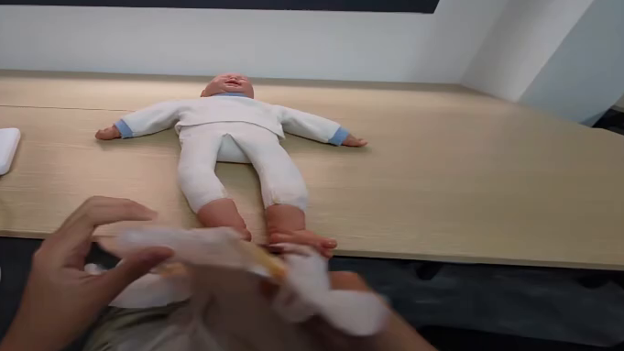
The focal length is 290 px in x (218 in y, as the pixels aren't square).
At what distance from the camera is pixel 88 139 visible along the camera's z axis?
424 mm

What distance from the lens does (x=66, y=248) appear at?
0.164 m

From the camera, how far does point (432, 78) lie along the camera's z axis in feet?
3.839

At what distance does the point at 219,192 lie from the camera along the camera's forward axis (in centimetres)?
33.5

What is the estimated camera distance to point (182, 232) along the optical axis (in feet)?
0.595

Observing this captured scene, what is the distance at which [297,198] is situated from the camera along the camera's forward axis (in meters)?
0.356

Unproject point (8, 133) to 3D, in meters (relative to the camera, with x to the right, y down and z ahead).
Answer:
(-0.479, -0.067, 0.337)

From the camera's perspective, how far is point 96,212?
0.565 feet

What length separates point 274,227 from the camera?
340 mm

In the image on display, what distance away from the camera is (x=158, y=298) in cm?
27.3

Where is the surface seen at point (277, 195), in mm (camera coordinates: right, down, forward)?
(-39, 29, 352)
